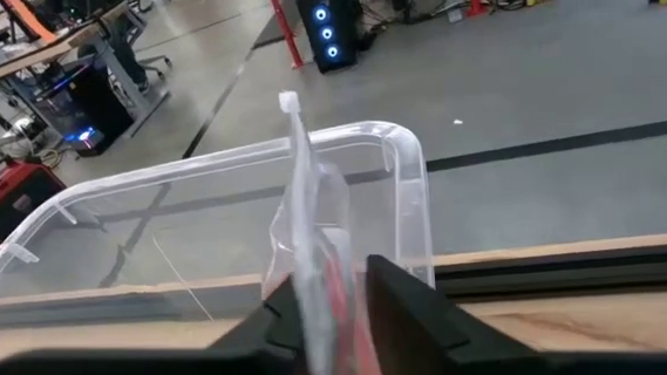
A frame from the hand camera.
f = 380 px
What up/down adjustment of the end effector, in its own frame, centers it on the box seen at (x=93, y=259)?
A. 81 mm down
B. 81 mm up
A. 81 mm down
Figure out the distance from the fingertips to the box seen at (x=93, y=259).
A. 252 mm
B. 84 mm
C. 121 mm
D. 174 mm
A. 252 mm
